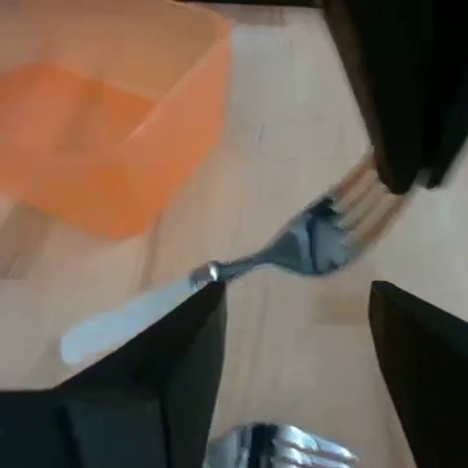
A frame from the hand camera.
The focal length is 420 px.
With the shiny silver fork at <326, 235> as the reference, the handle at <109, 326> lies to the left in the picture.
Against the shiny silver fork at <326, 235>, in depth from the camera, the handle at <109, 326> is farther.
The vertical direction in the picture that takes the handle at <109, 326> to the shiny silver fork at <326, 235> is up.
